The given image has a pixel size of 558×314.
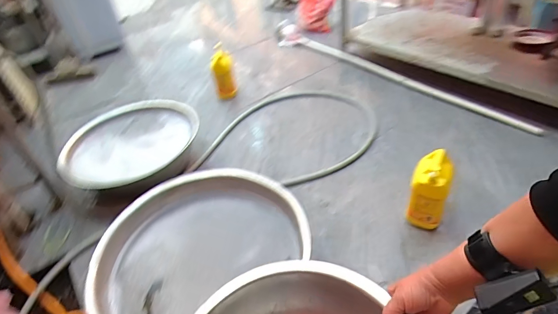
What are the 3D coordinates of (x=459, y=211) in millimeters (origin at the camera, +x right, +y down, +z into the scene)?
(768, 230, 1436)

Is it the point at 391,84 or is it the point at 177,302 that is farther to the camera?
the point at 391,84

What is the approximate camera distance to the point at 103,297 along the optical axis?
1083 mm

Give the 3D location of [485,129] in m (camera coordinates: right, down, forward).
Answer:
(1.039, -0.140, 1.703)

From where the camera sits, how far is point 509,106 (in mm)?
1710

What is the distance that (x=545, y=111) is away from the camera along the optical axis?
1643mm

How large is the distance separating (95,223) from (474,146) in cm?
190.5

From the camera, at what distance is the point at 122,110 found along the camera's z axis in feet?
6.22

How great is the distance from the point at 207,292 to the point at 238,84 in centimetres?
171.4

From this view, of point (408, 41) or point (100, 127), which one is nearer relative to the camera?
point (100, 127)

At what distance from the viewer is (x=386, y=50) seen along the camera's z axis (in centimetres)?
216.4

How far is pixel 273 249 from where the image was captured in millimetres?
1202

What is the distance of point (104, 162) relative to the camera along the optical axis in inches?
62.13

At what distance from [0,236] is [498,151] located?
90.03 inches

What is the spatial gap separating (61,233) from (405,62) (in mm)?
2096

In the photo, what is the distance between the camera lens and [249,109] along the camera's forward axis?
2.14 meters

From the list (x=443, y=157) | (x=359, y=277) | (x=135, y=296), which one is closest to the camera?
(x=359, y=277)

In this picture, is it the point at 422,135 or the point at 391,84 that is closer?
the point at 422,135

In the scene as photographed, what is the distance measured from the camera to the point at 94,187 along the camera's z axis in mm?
1494

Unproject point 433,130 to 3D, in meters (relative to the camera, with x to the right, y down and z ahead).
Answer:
(0.800, -0.135, 1.755)

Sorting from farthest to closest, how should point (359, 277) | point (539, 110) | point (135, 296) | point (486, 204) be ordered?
point (539, 110)
point (486, 204)
point (135, 296)
point (359, 277)

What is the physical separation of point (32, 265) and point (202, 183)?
29.71 inches

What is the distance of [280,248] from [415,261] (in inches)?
20.43
